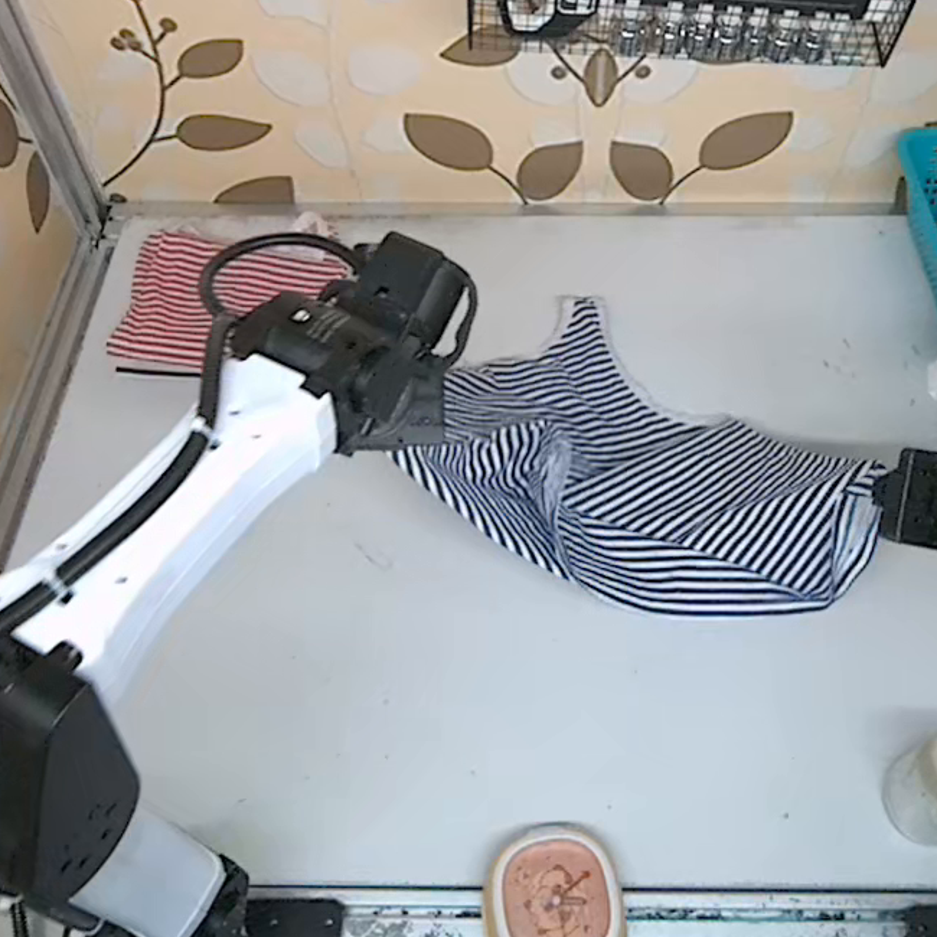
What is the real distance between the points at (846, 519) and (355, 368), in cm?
46.1
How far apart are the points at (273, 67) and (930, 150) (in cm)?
71.8
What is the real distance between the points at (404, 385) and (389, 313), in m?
0.05
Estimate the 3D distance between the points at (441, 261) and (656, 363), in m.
0.48
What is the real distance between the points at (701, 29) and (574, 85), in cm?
25.9
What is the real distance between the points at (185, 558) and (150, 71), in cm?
78.0
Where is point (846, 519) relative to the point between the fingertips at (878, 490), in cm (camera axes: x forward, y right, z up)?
1.1, -2.1, -2.5
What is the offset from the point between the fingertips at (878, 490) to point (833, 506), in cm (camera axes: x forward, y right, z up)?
1.8, -3.0, -1.6
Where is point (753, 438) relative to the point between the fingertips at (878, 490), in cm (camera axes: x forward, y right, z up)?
14.9, -6.7, 2.4
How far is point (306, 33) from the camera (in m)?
1.08
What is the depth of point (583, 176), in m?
1.23
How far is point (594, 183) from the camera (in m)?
1.24
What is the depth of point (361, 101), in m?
1.15
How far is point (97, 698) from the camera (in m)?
0.44
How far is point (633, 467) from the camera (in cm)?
96.6
